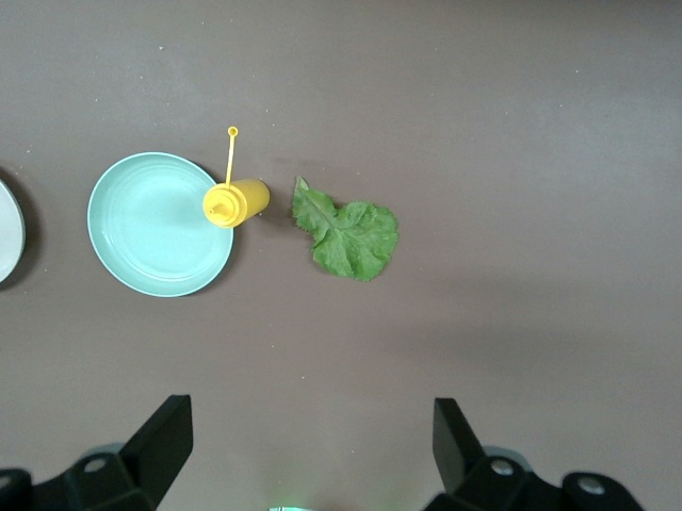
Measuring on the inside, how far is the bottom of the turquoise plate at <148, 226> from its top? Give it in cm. 1.8 cm
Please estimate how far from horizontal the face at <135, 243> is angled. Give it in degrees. 4°
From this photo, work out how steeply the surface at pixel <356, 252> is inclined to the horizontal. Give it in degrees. 8°
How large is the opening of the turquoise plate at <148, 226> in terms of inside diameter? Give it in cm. 18.1 cm
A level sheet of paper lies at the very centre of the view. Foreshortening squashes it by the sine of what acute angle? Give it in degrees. 78°
